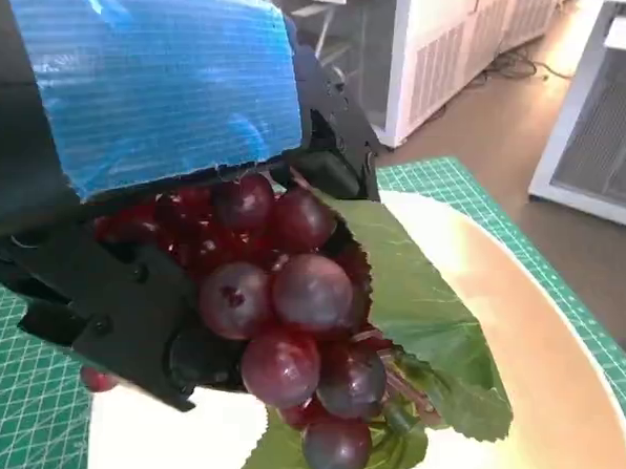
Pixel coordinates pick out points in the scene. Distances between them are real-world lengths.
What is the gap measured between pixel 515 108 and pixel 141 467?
2.665m

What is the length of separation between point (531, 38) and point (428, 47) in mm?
2003

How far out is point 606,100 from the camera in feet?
4.544

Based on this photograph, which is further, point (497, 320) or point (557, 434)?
point (497, 320)

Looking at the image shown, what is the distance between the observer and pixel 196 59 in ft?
0.210

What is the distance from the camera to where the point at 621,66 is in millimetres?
1310

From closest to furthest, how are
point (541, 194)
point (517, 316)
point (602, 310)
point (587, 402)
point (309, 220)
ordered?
point (309, 220)
point (587, 402)
point (517, 316)
point (602, 310)
point (541, 194)

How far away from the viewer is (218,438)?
219mm

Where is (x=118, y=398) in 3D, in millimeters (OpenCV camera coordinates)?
(-93, 78, 191)

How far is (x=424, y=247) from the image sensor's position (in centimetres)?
29.2

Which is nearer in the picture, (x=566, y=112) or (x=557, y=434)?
(x=557, y=434)

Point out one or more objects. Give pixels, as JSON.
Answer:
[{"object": "grapes", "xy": [287, 313]}]

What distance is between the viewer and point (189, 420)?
224mm

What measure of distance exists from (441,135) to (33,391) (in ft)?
7.131

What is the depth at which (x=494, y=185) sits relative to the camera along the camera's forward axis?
5.958ft

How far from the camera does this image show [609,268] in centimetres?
143.3

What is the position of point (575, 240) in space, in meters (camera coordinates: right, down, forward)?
(0.975, 0.023, 1.537)

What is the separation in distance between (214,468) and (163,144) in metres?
0.198
